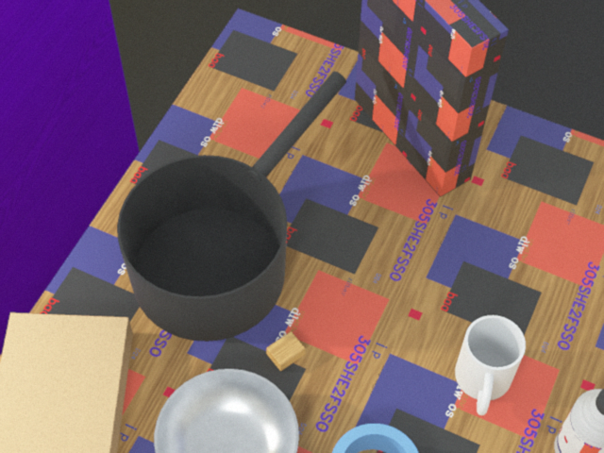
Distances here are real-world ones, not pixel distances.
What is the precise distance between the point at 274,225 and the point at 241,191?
0.060 m

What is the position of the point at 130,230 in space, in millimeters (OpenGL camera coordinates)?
(-210, -5, -1325)

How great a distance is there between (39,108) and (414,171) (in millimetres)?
612

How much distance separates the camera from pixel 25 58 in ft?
5.191

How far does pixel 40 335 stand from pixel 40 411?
0.317 feet

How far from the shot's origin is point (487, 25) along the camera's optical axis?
1.200 meters

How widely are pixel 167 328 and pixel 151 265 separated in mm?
97

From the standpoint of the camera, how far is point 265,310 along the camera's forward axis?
132.1 centimetres

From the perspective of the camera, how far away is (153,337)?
1.319 metres

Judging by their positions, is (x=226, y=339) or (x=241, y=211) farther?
(x=241, y=211)

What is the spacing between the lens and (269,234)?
139.4cm

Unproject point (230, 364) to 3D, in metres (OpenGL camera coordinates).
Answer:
(-0.086, -0.167, -1.300)

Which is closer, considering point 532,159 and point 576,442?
point 576,442

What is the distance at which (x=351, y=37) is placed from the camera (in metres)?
2.409

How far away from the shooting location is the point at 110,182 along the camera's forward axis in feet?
6.689

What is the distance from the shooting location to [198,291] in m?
1.349
